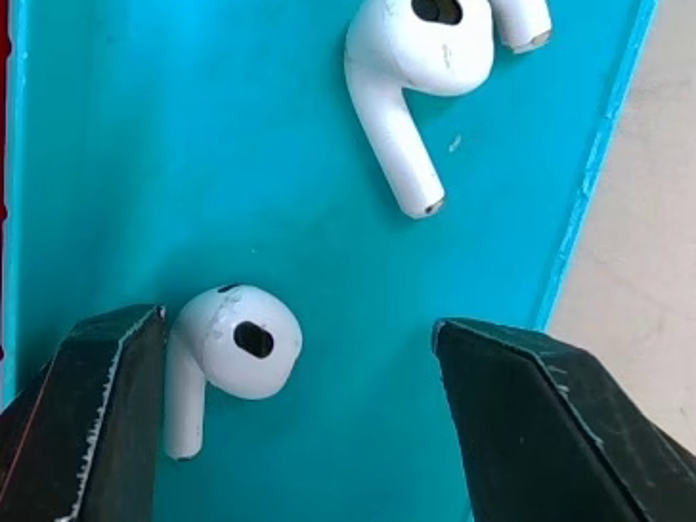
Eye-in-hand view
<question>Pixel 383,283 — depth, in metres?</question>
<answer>It's about 0.109 metres away.</answer>
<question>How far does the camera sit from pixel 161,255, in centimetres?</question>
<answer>That's 10.4 centimetres.</answer>
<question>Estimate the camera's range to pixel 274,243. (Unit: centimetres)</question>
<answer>About 10.5 centimetres.</answer>
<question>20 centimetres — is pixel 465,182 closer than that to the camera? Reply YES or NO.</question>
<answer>YES</answer>
